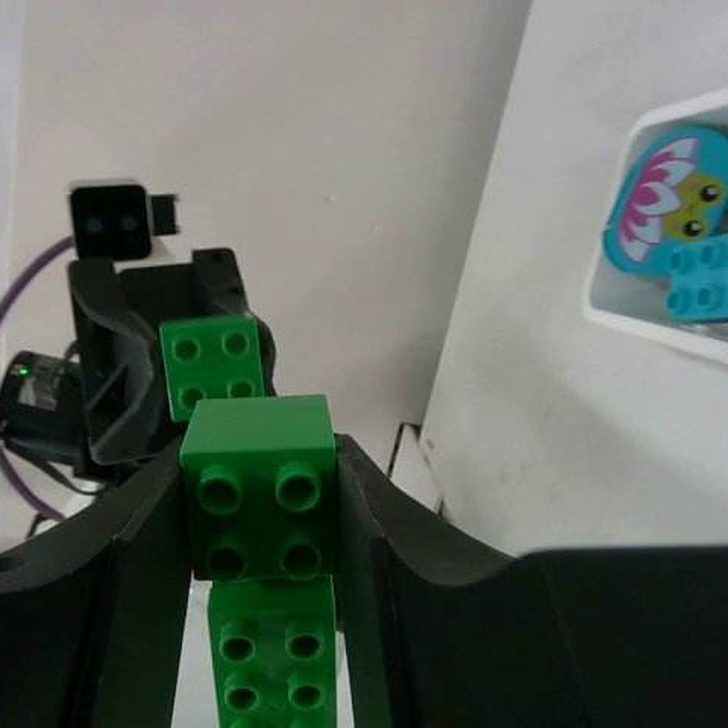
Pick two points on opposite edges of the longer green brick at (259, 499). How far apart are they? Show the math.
Physical size ≈ 4.2 cm
Endpoints: (259, 398), (259, 578)
Apparent size = 578 - 398 = 180 px
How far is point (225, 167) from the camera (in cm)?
71.8
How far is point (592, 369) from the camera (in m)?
0.40
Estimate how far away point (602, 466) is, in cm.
36.6
